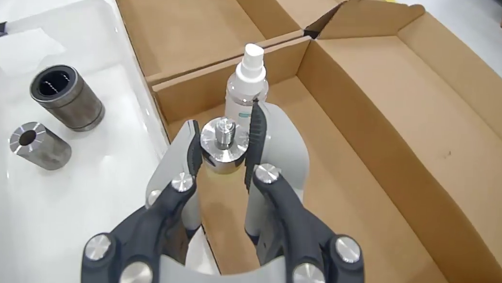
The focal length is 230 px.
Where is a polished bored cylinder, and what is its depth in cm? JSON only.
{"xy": [64, 91], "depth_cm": 23.7}
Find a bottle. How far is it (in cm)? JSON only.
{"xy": [248, 85], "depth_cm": 19.6}
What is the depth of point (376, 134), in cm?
25.5
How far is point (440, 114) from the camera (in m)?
0.277
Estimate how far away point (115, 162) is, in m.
0.276
